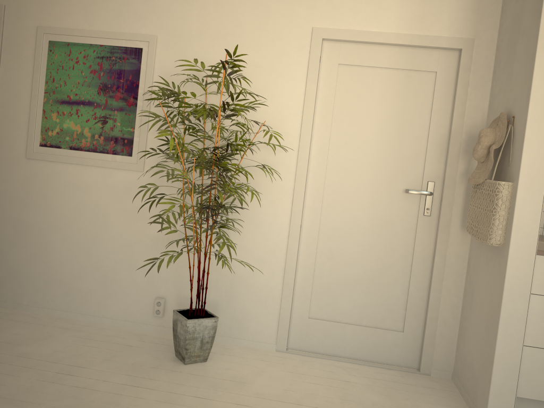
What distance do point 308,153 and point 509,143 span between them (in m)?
1.11

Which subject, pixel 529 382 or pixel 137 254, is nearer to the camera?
pixel 529 382

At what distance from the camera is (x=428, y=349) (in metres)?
2.86

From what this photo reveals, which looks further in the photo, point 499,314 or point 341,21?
point 341,21

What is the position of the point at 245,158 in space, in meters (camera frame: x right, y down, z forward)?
(-0.15, -0.24, 2.70)

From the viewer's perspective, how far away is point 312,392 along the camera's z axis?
2.45 metres

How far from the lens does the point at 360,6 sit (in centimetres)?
285

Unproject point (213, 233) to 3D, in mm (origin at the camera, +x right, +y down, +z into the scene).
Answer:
(-354, 199, 2842)

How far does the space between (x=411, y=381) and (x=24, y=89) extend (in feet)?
10.1

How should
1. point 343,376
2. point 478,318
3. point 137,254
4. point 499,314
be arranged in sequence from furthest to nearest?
point 137,254, point 343,376, point 478,318, point 499,314

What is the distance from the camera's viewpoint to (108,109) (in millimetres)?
3065

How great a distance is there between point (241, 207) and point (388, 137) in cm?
101

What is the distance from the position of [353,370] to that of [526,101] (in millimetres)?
1749

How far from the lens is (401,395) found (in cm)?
254

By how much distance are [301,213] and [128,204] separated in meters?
1.13

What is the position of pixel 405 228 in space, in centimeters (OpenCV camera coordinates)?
(82, 17, 290)

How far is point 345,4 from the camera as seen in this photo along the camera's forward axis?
2.86m

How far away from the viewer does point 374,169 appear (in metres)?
2.91

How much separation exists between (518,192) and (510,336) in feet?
2.23

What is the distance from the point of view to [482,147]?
2438 millimetres

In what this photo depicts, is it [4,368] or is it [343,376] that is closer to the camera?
[4,368]

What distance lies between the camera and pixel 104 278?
10.2 feet

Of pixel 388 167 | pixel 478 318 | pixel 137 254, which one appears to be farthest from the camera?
pixel 137 254
